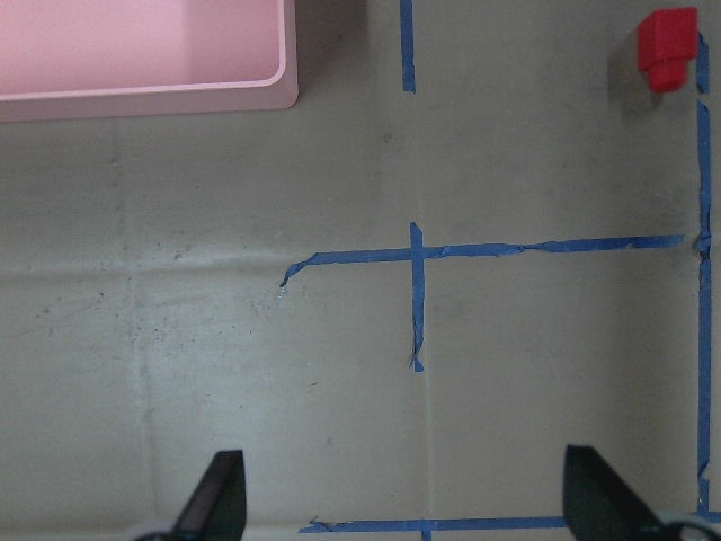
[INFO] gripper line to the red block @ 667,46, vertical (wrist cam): up 200 mm
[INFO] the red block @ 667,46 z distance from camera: 394 mm
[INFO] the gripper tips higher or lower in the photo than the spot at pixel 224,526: higher
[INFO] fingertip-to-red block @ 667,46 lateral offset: right 218 mm
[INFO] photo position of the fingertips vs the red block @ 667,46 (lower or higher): lower
